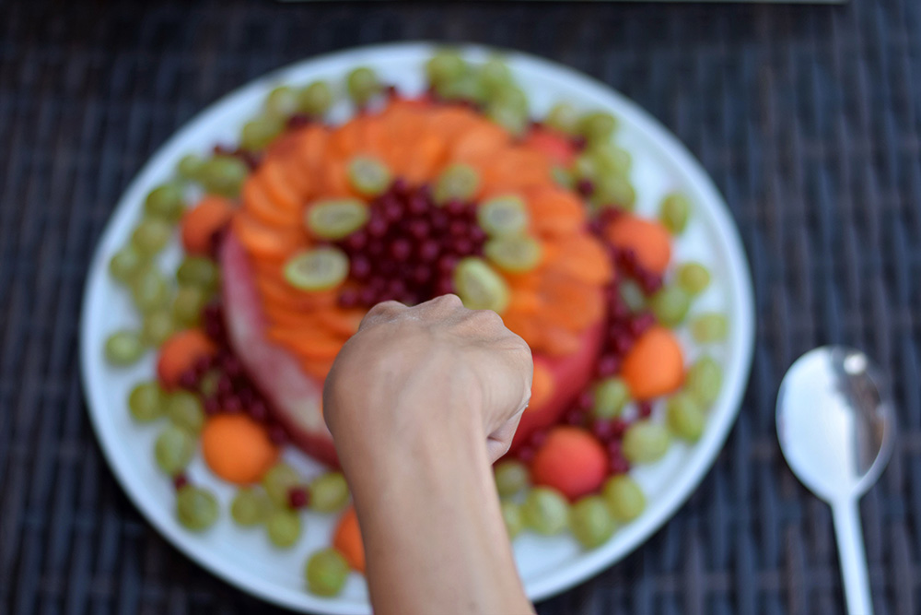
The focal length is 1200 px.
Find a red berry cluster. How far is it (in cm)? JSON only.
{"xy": [408, 248], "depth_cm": 54.5}
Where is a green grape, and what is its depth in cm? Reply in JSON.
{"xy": [317, 268], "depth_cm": 54.1}
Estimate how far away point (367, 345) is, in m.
0.33
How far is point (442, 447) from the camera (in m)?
0.32
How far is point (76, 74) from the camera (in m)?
0.69
